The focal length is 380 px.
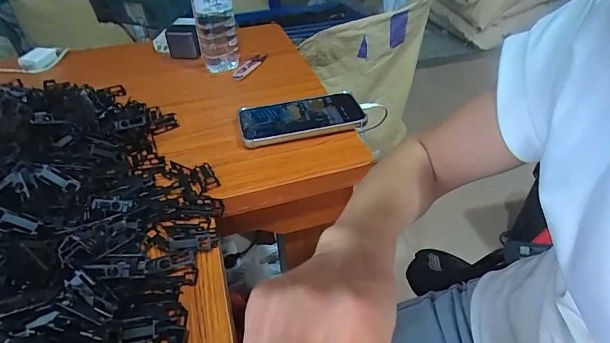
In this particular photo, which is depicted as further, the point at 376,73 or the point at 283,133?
the point at 376,73

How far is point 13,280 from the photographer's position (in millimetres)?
303

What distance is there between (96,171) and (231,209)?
0.513 ft

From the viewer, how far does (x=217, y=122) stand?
524mm

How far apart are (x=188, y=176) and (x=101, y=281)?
0.526 ft

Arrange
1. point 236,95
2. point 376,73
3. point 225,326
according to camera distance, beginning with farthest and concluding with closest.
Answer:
point 376,73 > point 236,95 > point 225,326

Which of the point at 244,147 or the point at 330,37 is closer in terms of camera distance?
the point at 244,147

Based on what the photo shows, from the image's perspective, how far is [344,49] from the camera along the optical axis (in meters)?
0.92

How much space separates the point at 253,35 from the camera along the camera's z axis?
0.72 m

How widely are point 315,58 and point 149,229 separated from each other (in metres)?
0.65

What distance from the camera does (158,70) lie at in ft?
2.20

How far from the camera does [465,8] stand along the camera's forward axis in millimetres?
1963

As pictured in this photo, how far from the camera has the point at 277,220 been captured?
48.8 cm

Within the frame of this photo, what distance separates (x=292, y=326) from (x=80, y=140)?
1.293 ft

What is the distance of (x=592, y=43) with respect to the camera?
0.709 ft

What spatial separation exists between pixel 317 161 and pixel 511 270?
0.793 ft

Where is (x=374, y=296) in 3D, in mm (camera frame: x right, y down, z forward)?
(30, 54, 162)

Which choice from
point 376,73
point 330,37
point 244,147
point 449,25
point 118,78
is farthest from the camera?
point 449,25

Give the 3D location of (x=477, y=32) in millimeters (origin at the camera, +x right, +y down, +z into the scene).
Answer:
(868, -698, 1875)

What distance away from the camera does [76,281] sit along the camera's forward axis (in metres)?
0.29

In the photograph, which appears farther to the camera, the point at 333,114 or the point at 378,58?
the point at 378,58

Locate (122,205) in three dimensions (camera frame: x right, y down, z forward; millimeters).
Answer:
(-179, 33, 372)

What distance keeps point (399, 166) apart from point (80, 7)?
0.99m
